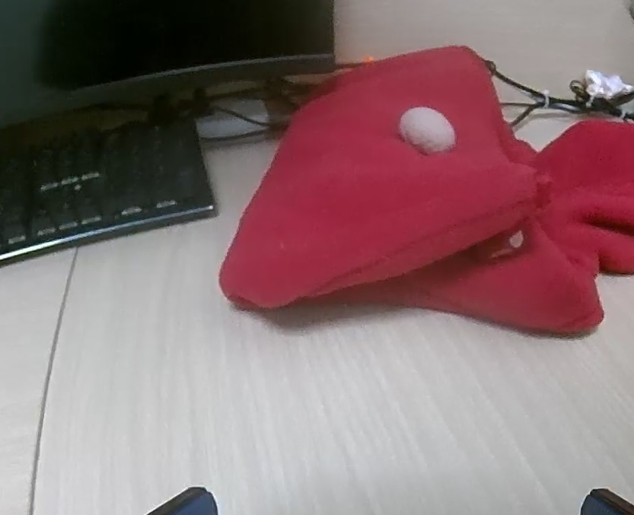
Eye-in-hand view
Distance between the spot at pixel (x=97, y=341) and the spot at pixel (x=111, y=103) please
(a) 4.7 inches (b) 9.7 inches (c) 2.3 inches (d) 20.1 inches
(b)
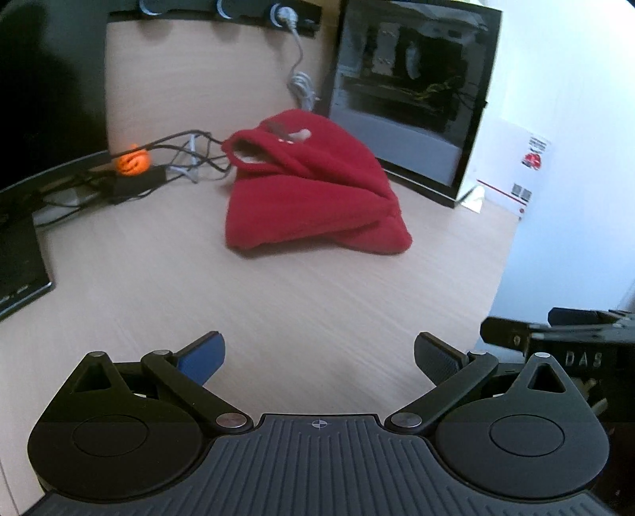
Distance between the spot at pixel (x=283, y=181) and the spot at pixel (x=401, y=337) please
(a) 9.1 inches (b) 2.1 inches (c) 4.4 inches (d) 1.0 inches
(a)
